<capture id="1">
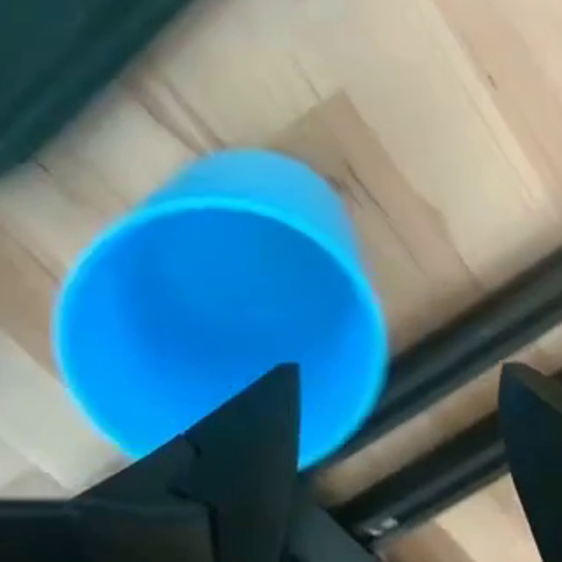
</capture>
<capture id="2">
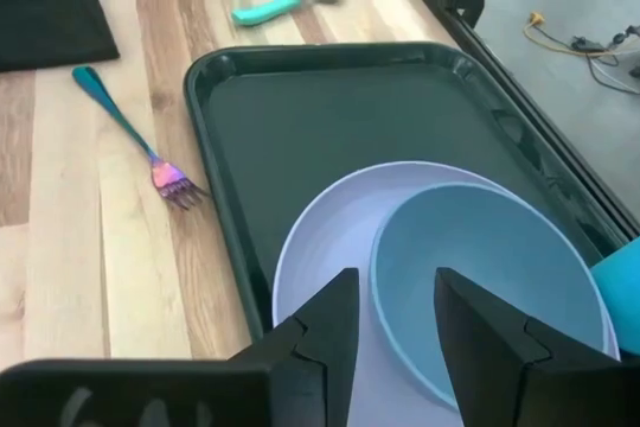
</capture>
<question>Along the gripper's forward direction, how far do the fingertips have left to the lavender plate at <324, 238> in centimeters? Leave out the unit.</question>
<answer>17.6</answer>
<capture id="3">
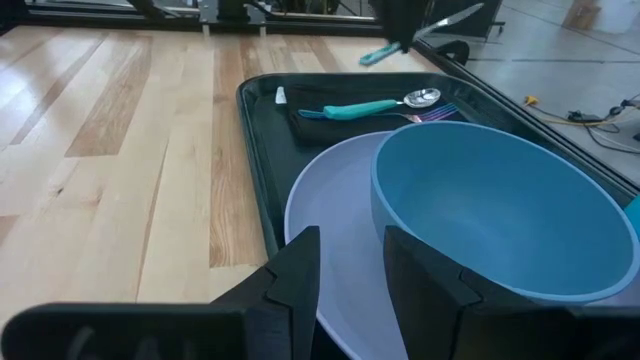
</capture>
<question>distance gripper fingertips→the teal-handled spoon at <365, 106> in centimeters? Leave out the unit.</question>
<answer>33.1</answer>
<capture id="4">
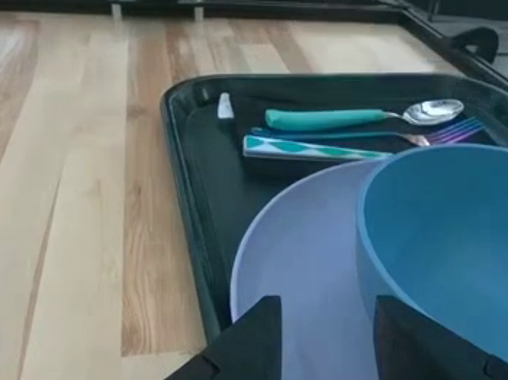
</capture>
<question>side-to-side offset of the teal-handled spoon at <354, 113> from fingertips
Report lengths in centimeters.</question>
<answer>right: 5.3</answer>
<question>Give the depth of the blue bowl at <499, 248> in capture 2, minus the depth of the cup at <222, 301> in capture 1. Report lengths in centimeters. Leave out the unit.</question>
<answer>5.4</answer>
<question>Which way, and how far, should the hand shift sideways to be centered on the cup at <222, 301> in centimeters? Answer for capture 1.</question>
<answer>left: 6.3</answer>
